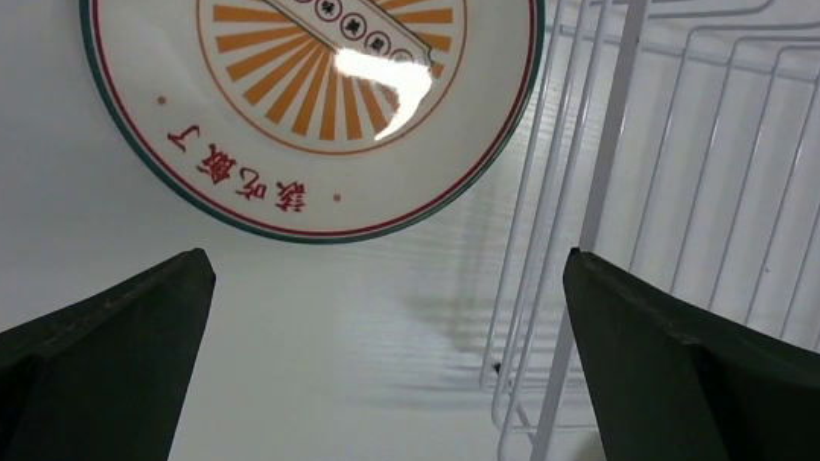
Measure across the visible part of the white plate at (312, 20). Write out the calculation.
True span ≈ 19.9 cm
Edges: (84, 32), (542, 32)
Span in pixels = 542 − 84 = 458 px
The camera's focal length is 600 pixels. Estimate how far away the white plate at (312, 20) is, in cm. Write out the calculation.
Distance from the camera = focal length × true span / span in pixels = 600 × 19.9 / 458 = 26.1 cm
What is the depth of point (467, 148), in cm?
29.9
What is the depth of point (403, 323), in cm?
32.2
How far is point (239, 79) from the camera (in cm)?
26.9
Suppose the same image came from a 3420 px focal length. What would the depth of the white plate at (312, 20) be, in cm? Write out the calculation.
Distance from the camera = focal length × true span / span in pixels = 3420 × 19.9 / 458 = 148.6 cm
